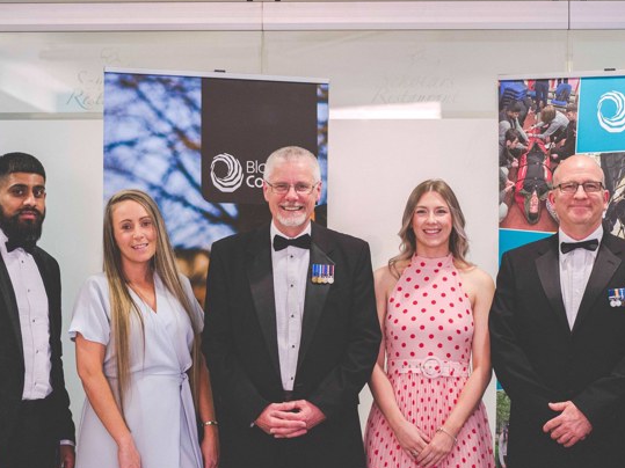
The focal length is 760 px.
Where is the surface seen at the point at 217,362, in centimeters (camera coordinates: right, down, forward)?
(-39, 53, 321)

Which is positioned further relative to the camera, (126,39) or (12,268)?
(126,39)

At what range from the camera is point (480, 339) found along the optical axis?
3.33 m

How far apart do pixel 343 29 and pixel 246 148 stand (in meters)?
1.37

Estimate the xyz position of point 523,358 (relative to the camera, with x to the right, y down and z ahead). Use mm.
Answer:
(868, 513, 3089)

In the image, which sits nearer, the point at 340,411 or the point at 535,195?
the point at 340,411

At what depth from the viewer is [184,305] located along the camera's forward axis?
3.41 meters

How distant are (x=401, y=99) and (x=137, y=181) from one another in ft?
5.90

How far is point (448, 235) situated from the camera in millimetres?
3459

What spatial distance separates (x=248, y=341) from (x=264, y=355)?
0.09 meters

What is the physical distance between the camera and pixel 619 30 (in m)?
4.64

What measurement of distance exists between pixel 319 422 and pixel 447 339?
0.66 metres

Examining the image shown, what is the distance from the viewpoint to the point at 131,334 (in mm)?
3213

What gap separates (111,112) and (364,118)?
1617mm

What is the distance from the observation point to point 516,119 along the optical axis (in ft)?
12.5

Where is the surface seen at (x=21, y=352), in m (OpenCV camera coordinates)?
(-1.25, 0.51, 3.43)

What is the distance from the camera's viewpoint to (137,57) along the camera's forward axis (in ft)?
16.4

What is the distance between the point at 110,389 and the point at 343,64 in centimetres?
259

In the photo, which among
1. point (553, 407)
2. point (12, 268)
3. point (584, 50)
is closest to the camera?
point (553, 407)

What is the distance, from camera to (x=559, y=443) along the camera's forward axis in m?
2.98

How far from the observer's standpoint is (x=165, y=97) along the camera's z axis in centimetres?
394

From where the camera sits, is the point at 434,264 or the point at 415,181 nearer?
the point at 434,264

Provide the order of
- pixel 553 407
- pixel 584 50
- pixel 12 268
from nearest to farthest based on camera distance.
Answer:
pixel 553 407 < pixel 12 268 < pixel 584 50
